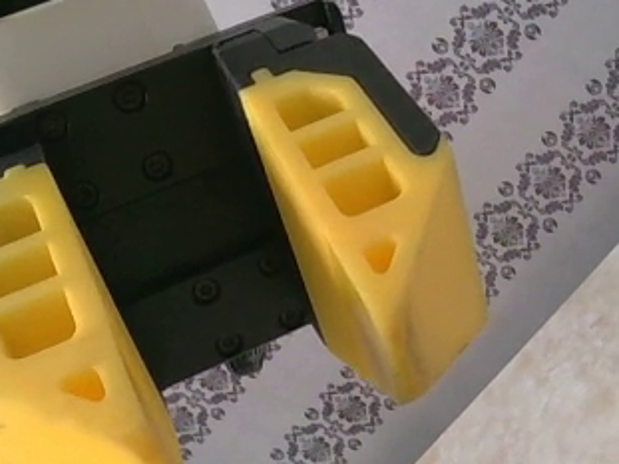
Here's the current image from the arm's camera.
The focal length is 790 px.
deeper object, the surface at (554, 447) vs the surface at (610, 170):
surface at (610, 170)
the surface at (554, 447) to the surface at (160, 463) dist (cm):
53.1
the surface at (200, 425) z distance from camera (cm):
80.3
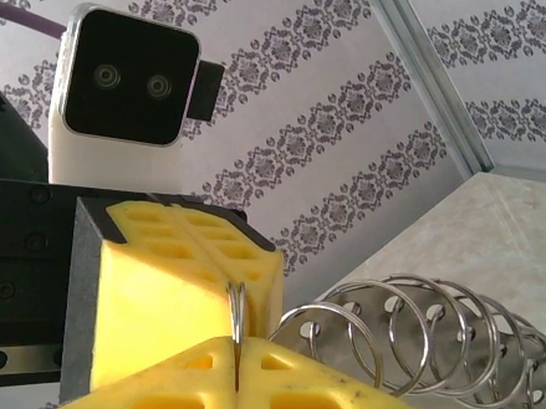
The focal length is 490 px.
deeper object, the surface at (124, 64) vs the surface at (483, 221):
surface at (483, 221)
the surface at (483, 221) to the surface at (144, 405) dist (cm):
69.5
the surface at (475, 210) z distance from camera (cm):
72.7
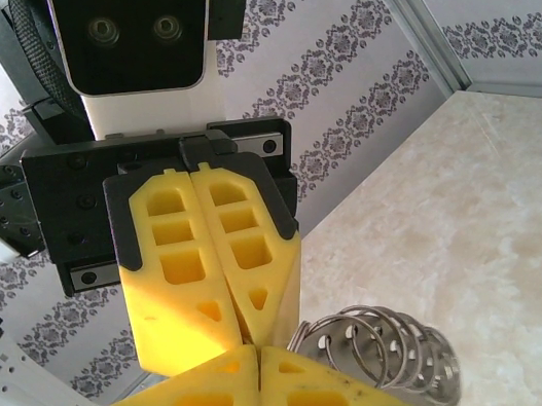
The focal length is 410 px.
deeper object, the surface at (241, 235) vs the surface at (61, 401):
surface at (61, 401)
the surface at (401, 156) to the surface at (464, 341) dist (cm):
39.2
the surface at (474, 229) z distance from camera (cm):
50.5
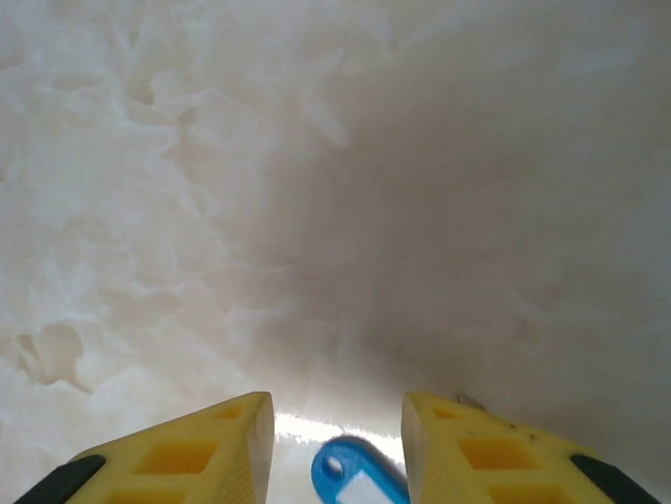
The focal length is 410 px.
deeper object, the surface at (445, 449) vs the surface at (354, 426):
surface at (354, 426)
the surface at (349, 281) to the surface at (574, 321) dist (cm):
5.4
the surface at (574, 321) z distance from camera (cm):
9.1
